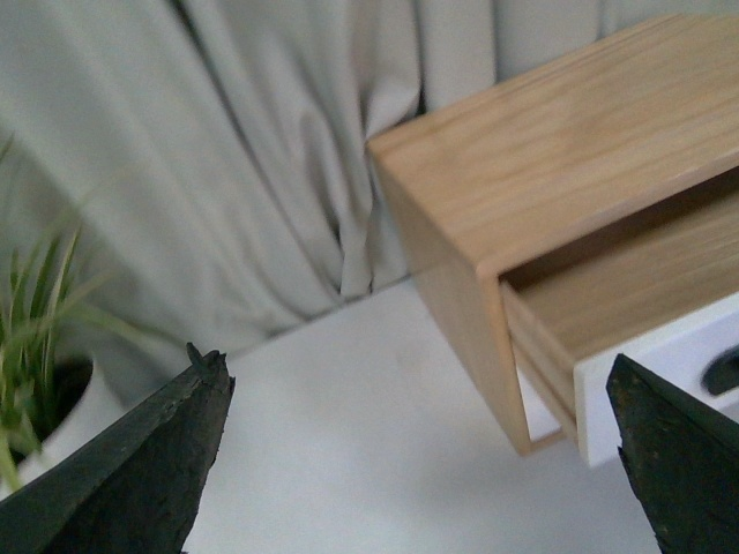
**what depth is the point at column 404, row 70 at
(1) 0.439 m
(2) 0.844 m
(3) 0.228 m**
1

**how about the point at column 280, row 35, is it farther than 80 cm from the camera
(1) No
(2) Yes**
1

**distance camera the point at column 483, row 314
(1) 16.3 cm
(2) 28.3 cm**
2

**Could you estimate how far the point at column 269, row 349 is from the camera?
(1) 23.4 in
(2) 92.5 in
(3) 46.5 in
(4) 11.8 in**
1

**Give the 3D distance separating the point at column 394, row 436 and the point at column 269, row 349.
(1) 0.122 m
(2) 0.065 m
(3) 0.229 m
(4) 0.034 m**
3

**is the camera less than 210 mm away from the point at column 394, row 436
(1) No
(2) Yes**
1

